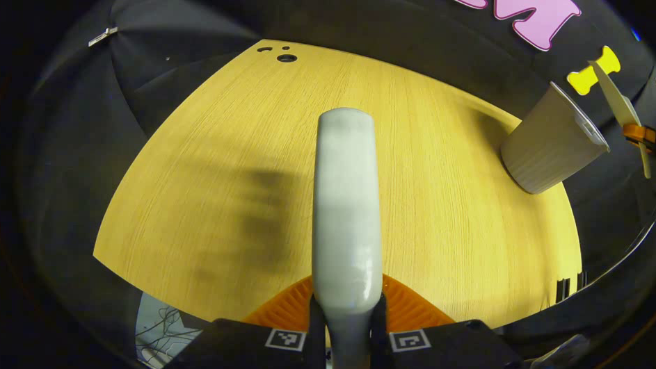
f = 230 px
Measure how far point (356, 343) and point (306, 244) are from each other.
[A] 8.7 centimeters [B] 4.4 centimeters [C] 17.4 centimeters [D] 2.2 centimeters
C
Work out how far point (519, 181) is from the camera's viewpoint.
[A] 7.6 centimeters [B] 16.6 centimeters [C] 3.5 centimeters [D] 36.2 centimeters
D
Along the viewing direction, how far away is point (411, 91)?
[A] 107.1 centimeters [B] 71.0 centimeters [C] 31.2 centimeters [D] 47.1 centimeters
D
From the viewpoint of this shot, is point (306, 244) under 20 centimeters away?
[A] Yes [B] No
B
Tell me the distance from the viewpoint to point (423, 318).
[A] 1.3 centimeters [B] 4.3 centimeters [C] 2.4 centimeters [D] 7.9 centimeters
D
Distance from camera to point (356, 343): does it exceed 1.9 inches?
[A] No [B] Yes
B
